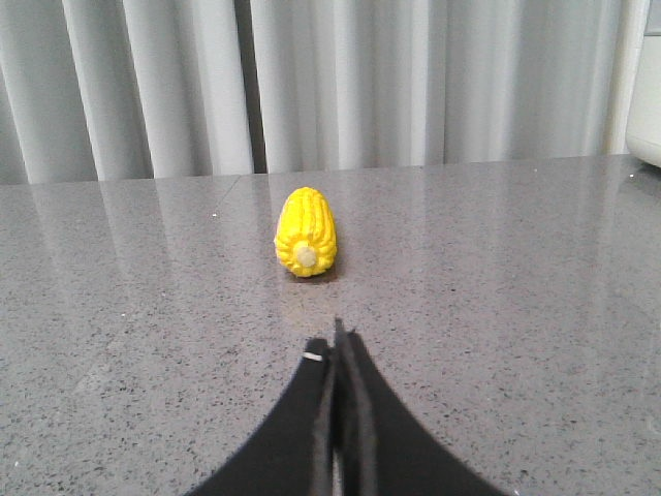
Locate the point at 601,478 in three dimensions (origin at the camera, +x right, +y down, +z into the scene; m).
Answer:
(0.113, 0.100, 0.212)

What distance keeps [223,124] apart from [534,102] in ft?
1.519

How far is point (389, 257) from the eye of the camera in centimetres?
44.3

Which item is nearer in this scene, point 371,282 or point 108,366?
point 108,366

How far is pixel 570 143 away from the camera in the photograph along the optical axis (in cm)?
77.4

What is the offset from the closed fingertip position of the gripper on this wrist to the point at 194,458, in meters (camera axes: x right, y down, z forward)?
(-0.064, 0.071, 0.120)

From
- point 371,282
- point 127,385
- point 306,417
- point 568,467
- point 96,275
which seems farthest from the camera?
point 96,275

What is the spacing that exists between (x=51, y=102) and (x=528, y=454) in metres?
0.788

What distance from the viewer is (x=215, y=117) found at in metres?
0.759

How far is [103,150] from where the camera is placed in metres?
0.773

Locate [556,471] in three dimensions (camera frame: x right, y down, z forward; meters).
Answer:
(0.097, 0.100, 0.217)

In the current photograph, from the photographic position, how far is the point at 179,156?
0.789 m

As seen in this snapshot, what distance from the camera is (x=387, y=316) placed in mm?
347

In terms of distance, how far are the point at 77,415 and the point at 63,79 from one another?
63.9 cm

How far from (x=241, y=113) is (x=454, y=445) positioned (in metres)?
0.622

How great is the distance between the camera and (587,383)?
10.61 inches

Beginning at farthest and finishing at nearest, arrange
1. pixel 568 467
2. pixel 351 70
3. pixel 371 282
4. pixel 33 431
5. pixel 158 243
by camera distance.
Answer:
1. pixel 351 70
2. pixel 158 243
3. pixel 371 282
4. pixel 33 431
5. pixel 568 467

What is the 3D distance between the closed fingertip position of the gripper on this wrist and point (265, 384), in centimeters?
17.9

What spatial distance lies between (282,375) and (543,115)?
2.115 ft

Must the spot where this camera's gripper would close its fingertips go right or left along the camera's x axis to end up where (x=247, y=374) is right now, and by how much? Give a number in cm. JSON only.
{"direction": "left", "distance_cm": 4.9}

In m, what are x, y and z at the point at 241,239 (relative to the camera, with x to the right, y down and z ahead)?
(-0.086, 0.003, 0.510)

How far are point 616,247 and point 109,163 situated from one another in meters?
0.686

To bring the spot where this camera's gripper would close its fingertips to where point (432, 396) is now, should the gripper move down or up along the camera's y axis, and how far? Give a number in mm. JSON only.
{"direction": "down", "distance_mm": 52}

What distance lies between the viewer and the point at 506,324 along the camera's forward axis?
329 mm

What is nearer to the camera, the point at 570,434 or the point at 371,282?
the point at 570,434

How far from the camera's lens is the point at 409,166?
2.523 ft
